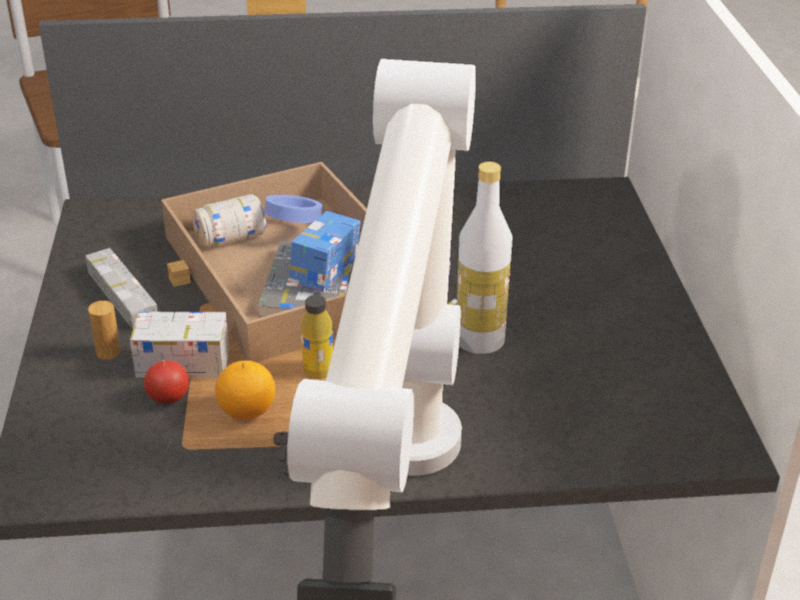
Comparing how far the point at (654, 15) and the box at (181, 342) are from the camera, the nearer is the box at (181, 342).
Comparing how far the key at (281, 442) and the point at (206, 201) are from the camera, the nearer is the key at (281, 442).
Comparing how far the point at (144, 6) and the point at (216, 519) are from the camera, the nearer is the point at (216, 519).
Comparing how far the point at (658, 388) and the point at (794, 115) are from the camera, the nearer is the point at (794, 115).
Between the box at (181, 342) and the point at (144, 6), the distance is 177 cm.
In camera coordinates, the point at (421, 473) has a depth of 159 cm.
